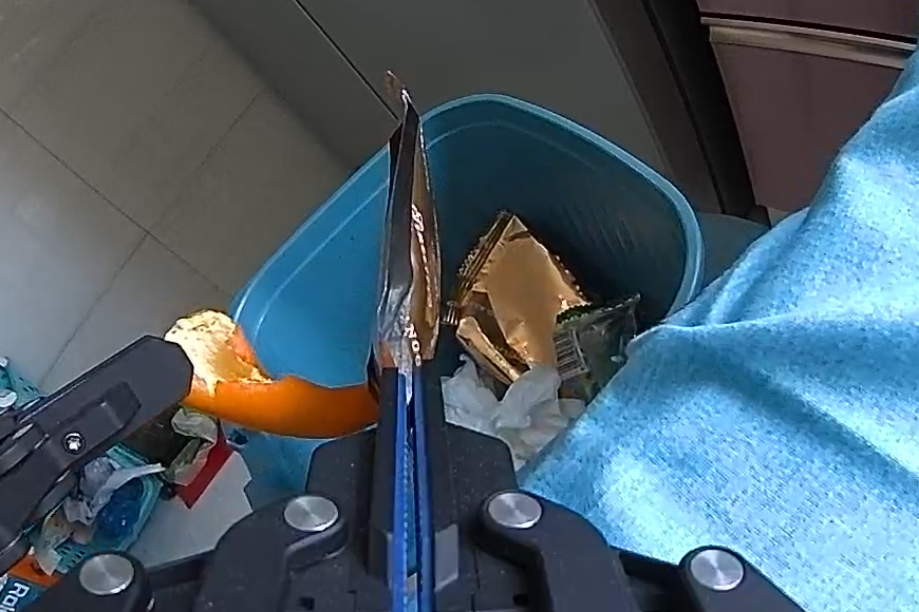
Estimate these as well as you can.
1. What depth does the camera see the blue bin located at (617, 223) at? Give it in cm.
Approx. 27.6 cm.
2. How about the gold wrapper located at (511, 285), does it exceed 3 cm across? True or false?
True.
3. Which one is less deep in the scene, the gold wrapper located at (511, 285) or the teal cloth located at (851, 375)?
The teal cloth.
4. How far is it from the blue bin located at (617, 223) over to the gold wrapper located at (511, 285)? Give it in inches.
Approx. 2.8 in.
